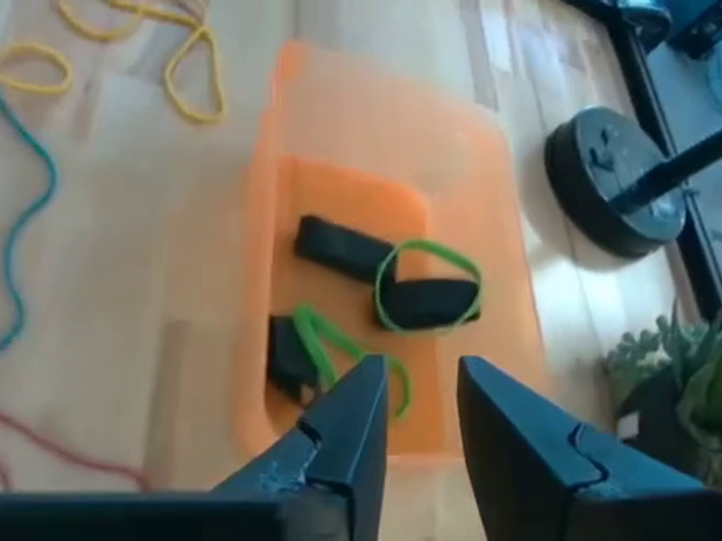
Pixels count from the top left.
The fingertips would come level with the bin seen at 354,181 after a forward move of 22 cm.
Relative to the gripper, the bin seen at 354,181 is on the left.
